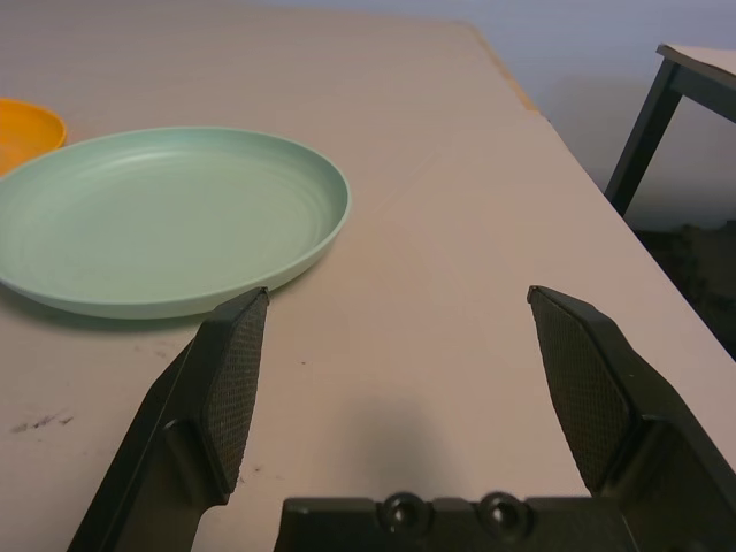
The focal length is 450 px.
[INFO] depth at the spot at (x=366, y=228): 26.4 centimeters
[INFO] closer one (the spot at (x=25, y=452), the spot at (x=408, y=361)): The spot at (x=25, y=452)
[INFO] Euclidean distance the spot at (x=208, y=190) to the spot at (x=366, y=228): 10.2 centimeters
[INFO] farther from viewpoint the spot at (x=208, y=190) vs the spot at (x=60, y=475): The spot at (x=208, y=190)
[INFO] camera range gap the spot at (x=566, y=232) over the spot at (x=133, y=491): 21.0 centimeters
